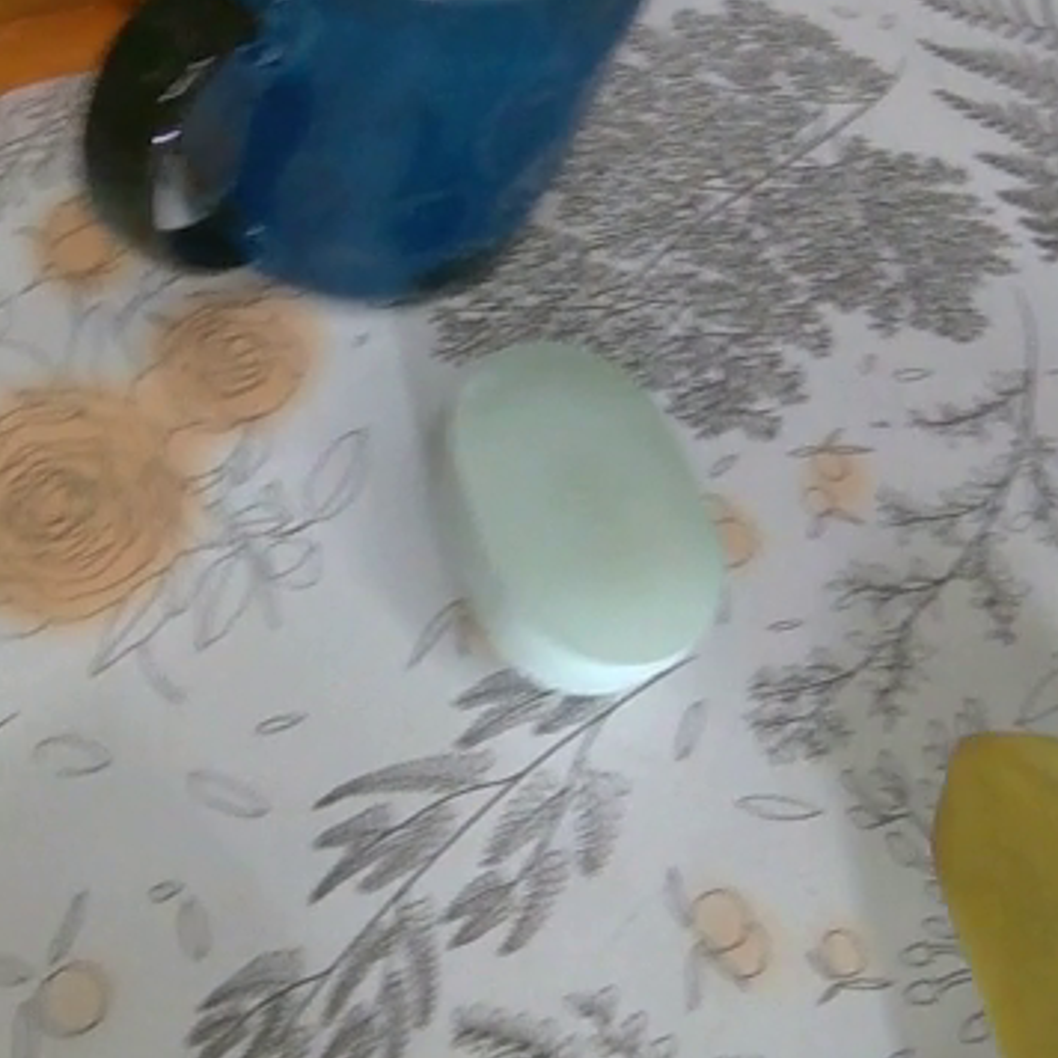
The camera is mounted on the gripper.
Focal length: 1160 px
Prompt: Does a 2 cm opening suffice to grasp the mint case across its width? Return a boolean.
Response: false

